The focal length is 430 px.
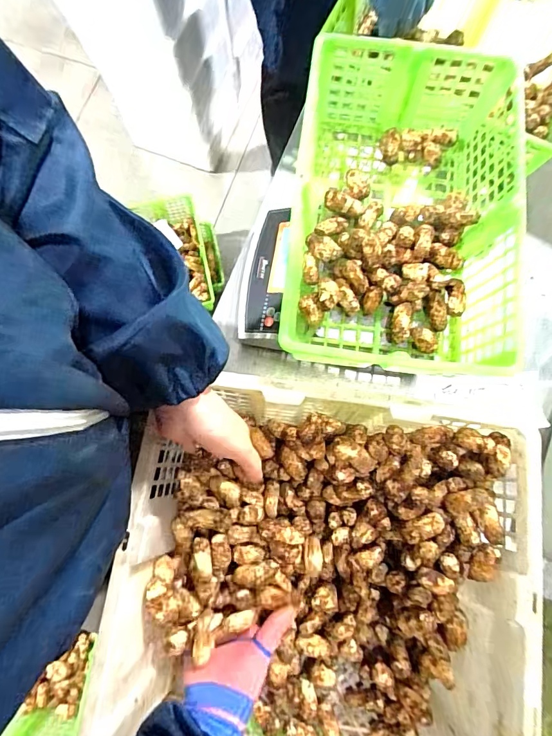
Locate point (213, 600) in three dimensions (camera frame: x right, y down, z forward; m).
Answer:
(-0.067, 0.249, 0.456)

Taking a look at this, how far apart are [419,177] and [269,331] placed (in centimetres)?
25.3

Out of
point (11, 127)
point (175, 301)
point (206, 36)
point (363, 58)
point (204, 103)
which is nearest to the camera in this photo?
point (11, 127)

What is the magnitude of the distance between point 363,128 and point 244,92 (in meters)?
0.96

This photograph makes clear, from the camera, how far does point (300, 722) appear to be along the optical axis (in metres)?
0.46

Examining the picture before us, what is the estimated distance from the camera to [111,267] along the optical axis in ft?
0.94

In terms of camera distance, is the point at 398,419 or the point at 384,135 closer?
the point at 398,419

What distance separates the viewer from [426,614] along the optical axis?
0.41 m

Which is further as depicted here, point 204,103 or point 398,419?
point 204,103

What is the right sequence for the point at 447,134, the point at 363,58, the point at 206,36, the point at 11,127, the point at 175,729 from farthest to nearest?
1. the point at 206,36
2. the point at 447,134
3. the point at 363,58
4. the point at 175,729
5. the point at 11,127

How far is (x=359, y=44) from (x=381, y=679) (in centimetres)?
63.9

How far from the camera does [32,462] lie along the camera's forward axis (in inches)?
6.27

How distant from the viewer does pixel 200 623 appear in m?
0.41

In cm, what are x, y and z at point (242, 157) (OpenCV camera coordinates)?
(-10.9, -68.2, 137.7)

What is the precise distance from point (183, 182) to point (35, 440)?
1.50m

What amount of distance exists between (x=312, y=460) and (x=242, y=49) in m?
1.20

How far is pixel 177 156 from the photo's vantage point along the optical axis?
138.9cm

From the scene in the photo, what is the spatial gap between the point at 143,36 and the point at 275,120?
1.191 feet

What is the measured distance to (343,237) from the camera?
470mm

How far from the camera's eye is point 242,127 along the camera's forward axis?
134.0 centimetres

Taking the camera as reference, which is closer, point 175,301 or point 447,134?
point 175,301

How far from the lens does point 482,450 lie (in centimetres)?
38.8

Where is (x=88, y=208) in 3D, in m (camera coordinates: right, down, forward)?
(-0.125, -0.106, 0.283)
